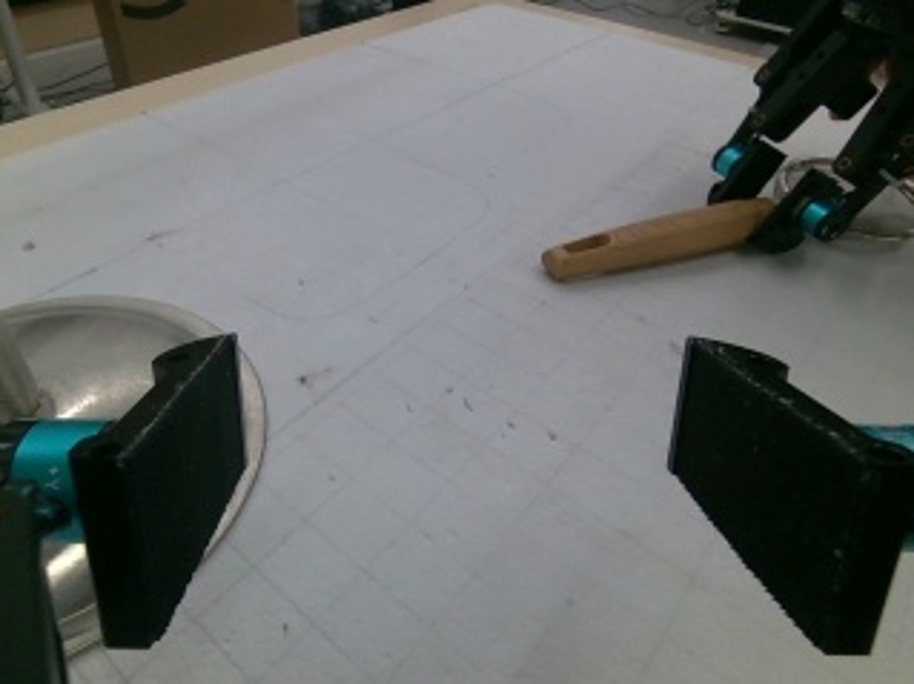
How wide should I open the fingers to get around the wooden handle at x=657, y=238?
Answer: 2.1 cm.
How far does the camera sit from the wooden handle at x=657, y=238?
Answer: 27.8 cm.
